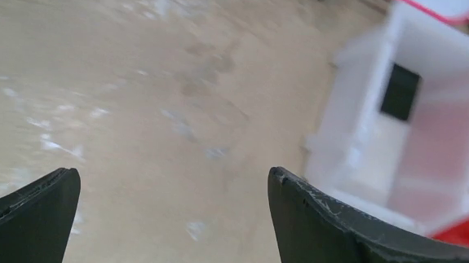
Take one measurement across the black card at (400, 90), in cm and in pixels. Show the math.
Real span ≈ 5.2 cm
Edge pixels: (393, 116), (407, 70)
Apparent span = sqrt((407 - 393)^2 + (116 - 70)^2) = 48 px
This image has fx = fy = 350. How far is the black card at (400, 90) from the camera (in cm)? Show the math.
Depth = focal length * real span / apparent span = 350 * 5.2 / 48 = 37.9 cm
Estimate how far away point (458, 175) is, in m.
0.289
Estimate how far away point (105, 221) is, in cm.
29.9
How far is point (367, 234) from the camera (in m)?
0.078
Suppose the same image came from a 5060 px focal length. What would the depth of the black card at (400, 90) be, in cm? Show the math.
Depth = focal length * real span / apparent span = 5060 * 5.2 / 48 = 548.2 cm
